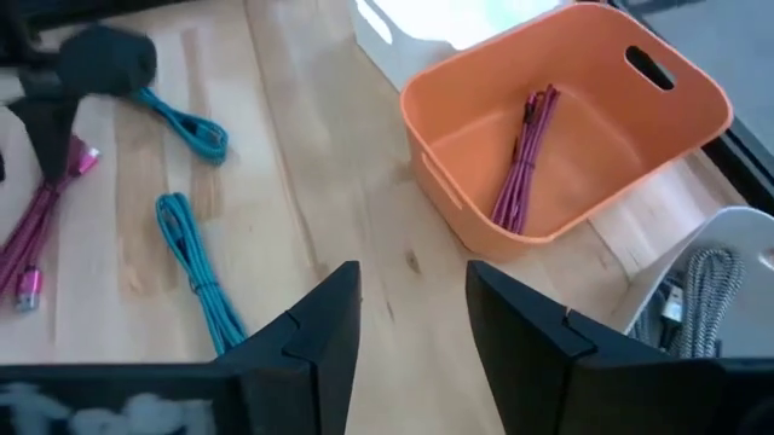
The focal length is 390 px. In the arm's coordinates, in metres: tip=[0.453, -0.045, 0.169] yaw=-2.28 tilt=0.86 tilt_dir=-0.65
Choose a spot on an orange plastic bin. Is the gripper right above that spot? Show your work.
Orange plastic bin: at (569, 115)
Going straight down, the gripper lands at: (417, 367)
Gap right in the picture ≈ 0.145 m
Gap up in the picture ≈ 0.212 m
Picture right, in the arm's axes = (cos(yaw), sin(yaw)) = (cos(-2.28), sin(-2.28)) = (-0.651, -0.759)
Picture up, in the arm's axes = (-sin(yaw), cos(yaw)) = (0.759, -0.651)
Move = gap right × picture right + gap up × picture up = 0.145 × (-0.651, -0.759) + 0.212 × (0.759, -0.651) = (0.067, -0.248) m
Goal = tip + move = (0.453, -0.045) + (0.067, -0.248) = (0.520, -0.293) m
Length of the move = √(0.067² + (-0.248)²) = 0.257 m
Lined up (within 0.02 m)? 0.257 ≥ 0.02, so no
